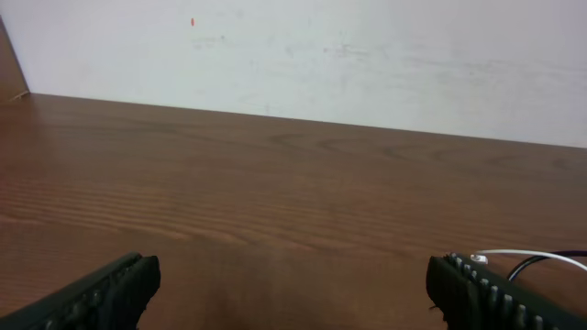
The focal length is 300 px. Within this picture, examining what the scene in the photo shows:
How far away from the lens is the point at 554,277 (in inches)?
12.57

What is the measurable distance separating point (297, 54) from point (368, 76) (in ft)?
0.46

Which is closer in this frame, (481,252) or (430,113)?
(481,252)

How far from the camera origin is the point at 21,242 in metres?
0.29

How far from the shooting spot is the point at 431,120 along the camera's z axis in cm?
60.8

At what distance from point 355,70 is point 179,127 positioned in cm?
34.4

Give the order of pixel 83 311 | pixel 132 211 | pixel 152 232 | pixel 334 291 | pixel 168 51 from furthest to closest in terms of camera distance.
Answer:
pixel 168 51 → pixel 132 211 → pixel 152 232 → pixel 334 291 → pixel 83 311

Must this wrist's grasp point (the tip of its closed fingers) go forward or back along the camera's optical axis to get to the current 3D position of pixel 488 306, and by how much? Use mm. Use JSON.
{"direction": "back", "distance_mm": 28}

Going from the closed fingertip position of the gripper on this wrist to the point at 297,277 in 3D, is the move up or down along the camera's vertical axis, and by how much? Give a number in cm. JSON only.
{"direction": "down", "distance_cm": 7.6}

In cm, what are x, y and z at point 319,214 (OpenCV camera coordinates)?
(3.0, 6.2, 37.2)

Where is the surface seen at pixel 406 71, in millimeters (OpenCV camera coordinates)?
(210, -177, 561)

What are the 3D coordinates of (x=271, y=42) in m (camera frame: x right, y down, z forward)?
(-0.045, -0.225, 0.545)

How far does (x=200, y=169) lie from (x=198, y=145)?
72 mm

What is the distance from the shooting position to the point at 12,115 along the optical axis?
51.5 centimetres

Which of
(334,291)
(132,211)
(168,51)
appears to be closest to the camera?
(334,291)

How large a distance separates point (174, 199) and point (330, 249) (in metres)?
0.20

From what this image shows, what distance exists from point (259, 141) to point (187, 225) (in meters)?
0.22

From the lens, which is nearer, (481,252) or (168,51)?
(481,252)

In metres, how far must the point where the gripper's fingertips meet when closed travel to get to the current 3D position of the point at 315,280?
0.21

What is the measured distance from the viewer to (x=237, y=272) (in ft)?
0.95

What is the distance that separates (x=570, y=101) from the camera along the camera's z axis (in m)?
0.58

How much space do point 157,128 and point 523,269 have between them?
56.4cm

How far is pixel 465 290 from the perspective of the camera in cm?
7.4

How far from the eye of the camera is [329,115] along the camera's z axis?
2.005 feet

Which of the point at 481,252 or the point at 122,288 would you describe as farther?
the point at 481,252

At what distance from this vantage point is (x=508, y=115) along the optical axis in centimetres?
59.6

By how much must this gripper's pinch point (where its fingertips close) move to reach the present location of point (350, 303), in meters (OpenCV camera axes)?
(0.051, 0.093, 0.177)
